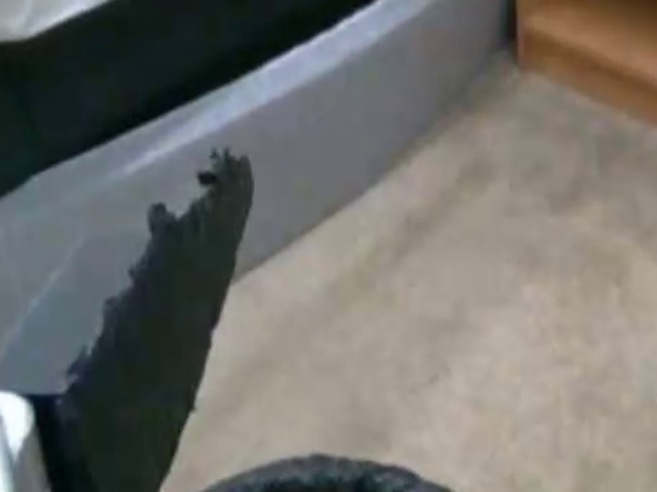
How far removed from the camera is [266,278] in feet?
2.971

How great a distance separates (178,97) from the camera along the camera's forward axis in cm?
82.3

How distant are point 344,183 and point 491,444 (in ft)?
1.202

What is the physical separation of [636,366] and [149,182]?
0.549m

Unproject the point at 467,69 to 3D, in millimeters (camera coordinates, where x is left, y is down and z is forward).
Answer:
(-215, -205, 1047)

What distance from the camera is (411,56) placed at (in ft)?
3.115

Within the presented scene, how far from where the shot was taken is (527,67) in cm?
110.5

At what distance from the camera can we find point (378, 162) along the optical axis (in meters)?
0.969

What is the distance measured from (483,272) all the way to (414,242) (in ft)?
0.331

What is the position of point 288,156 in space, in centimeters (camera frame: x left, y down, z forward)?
(4.6, -8.4, 88.5)

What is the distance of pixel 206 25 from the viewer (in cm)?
81.4

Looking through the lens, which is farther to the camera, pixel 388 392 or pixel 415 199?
pixel 415 199

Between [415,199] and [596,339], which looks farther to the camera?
[415,199]

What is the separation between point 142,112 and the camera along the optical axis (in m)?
0.810

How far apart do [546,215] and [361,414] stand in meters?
0.323

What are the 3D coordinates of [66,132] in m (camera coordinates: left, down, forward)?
(0.265, -0.090, 0.778)

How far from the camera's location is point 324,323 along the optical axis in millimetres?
836

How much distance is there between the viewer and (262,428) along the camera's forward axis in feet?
2.491

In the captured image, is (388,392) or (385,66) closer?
(388,392)

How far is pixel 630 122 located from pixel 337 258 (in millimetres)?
460

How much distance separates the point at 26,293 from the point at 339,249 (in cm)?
34.8
